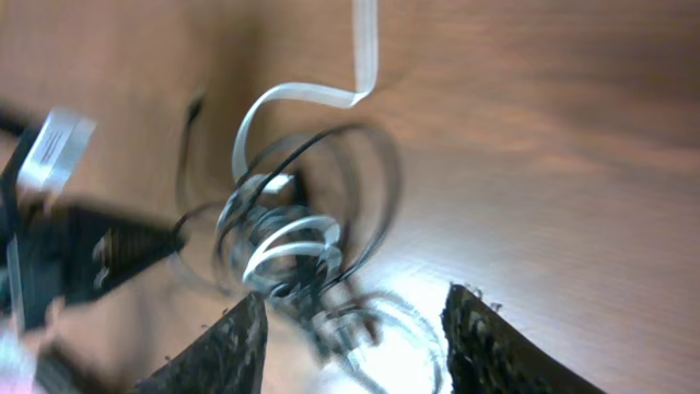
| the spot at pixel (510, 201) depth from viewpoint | 229 millimeters |
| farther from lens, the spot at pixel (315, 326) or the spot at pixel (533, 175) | The spot at pixel (315, 326) |
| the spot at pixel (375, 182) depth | 276 millimeters |
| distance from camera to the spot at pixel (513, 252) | 227 millimeters |
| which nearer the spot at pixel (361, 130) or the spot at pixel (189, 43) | The spot at pixel (361, 130) |
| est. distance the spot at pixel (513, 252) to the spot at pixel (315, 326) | 170 millimeters |
